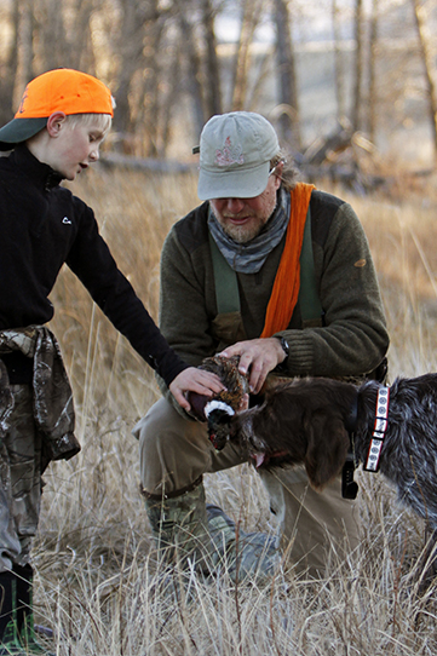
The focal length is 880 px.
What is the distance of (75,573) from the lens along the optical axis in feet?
11.6

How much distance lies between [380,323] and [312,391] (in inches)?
19.8

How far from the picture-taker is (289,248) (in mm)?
3572

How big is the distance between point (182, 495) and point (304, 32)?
30747 mm

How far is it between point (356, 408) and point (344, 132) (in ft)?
36.3

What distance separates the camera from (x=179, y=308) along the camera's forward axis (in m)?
3.78

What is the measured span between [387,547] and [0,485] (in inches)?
58.2

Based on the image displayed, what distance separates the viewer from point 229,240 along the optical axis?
3642 millimetres

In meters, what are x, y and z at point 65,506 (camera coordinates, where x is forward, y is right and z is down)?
(4.16, -0.73, 0.85)

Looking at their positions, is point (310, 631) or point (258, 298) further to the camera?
point (258, 298)

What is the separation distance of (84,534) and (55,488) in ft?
1.22

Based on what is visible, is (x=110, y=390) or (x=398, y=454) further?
(x=110, y=390)

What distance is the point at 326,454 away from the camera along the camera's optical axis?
3190 millimetres

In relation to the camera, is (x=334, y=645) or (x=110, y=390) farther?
(x=110, y=390)

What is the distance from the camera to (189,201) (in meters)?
7.03

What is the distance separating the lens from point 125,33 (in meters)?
16.0

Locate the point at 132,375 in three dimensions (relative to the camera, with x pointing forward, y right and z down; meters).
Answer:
(5.60, -0.55, 0.31)

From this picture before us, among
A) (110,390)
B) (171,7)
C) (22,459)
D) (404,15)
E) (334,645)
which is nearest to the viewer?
(334,645)

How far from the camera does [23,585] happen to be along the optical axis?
321 cm

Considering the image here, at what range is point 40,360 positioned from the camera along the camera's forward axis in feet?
10.3

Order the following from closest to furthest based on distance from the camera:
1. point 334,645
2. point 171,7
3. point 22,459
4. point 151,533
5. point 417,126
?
1. point 334,645
2. point 22,459
3. point 151,533
4. point 171,7
5. point 417,126

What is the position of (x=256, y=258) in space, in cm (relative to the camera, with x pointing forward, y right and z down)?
(362, 15, -29)

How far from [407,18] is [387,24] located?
11.5ft
